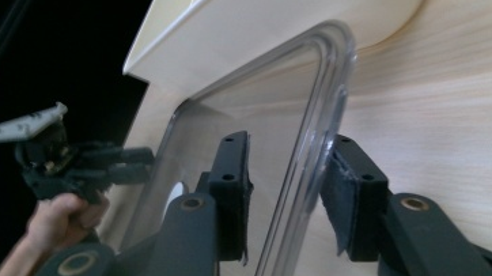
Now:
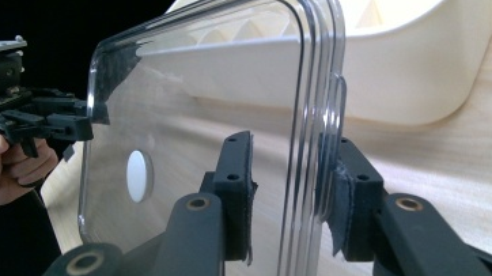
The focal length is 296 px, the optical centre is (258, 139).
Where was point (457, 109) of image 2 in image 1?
[420, 9]
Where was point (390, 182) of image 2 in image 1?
[363, 113]
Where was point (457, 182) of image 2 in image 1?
[430, 88]
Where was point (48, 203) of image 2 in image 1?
[98, 231]
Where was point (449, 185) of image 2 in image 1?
[422, 94]
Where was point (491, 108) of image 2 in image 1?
out of view
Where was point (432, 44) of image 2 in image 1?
out of view
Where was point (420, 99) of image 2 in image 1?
[364, 9]
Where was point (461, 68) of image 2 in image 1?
out of view
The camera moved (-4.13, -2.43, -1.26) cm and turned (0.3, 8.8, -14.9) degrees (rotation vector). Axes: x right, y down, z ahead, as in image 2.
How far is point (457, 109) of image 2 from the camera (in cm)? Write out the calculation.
In image 1: (420, 9)
Lens distortion: small
With the camera's turn undone = (420, 9) rotated by (-0.3, -8.8, 14.9) degrees = (390, 57)
Shift in x = 390 - 457 = -67 px
Pixels from centre = 390 - 258 = 132 px
Depth = (focal length · move right - pixels from centre · move ahead) / shift = (296 · (-4.13) - 132 · (-1.26)) / (-67) = (-1222.48 - (-166.32)) / (-67) = -1056.16 / (-67) = 15.8 cm
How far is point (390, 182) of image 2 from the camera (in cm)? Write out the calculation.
In image 1: (363, 113)
Lens distortion: small
With the camera's turn undone = (363, 113) rotated by (-0.3, -8.8, 14.9) degrees = (317, 137)
Shift in x = 317 - 390 = -73 px
Pixels from centre = 317 - 258 = 59 px
Depth = (focal length · move right - pixels from centre · move ahead) / shift = (296 · (-4.13) - 59 · (-1.26)) / (-73) = (-1222.48 - (-74.34)) / (-73) = -1148.14 / (-73) = 15.7 cm
